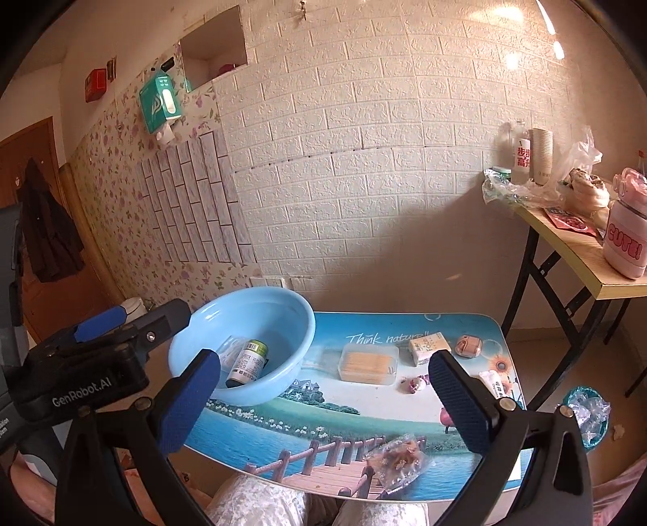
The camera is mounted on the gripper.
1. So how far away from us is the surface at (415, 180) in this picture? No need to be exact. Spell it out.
seventy centimetres
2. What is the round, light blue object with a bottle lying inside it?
It is a plastic basin.
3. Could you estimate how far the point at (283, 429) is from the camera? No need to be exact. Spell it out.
thirty-one centimetres
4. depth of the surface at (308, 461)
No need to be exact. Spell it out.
twenty-six centimetres
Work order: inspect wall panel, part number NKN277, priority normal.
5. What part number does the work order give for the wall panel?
NKN277
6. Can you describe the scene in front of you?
You are facing a low table printed with a lakeside picture, holding a light blue basin and several small items, with your black gripper arms reaching in from the near side. Behind it is a white brick-patterned wall, with a wooden door and a dark garment hanging on the left. On the right stands a wood-topped table with black legs, with a bottle, stacked cups and plastic bags on it.
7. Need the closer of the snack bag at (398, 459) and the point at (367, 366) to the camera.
the snack bag
